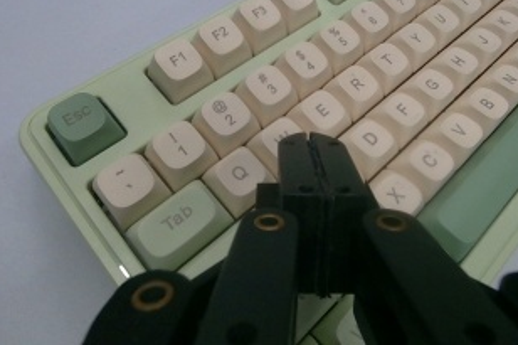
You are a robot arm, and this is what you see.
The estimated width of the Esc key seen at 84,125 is 2 cm.
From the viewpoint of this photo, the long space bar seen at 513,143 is 13 cm away.
